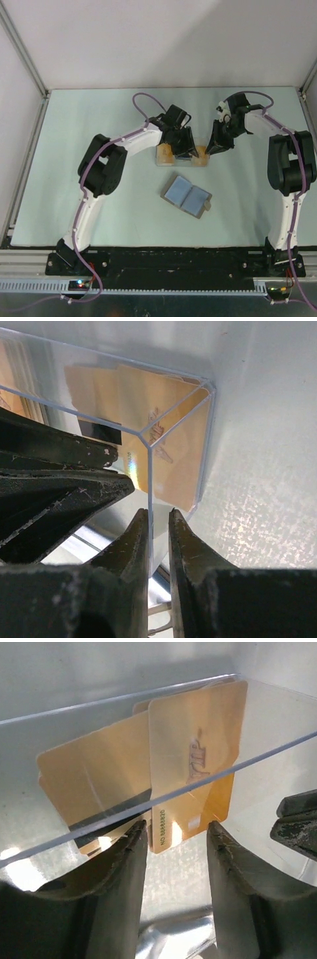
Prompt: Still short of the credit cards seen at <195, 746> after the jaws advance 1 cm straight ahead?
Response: yes

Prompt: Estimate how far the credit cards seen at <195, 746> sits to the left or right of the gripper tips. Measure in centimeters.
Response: right by 0.9 cm

